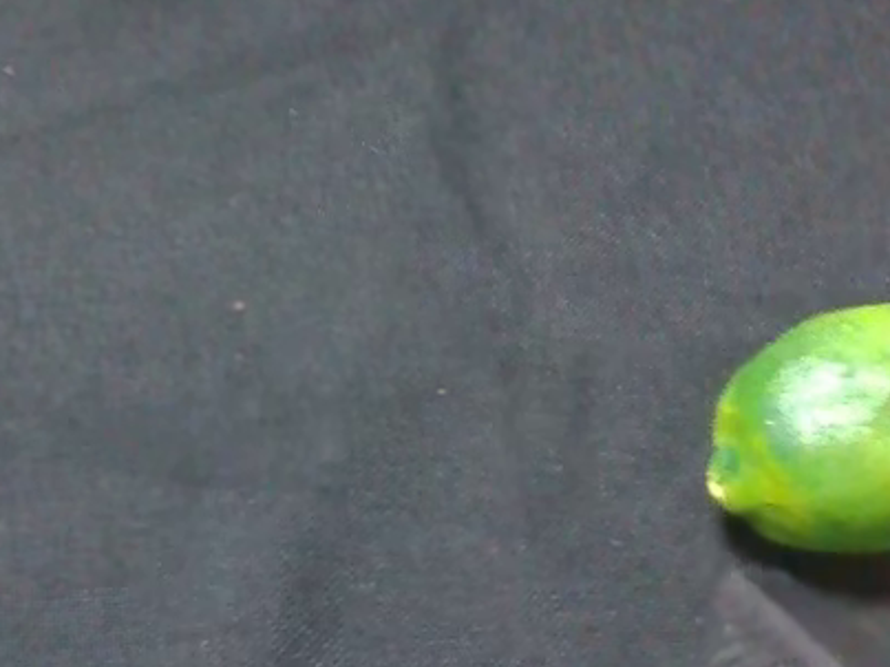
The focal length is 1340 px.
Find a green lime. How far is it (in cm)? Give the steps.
Pixel: (851, 427)
Opposite edges: (841, 310), (841, 553)
Size in the image = 553 − 310 = 243 px
Real size ≈ 6.4 cm
Distance from the camera = focal length × real size ÷ size in the image = 1340 × 6.4 ÷ 243 = 35.3 cm
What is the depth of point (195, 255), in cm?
43.9
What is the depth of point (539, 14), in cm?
49.3
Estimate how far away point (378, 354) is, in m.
0.417
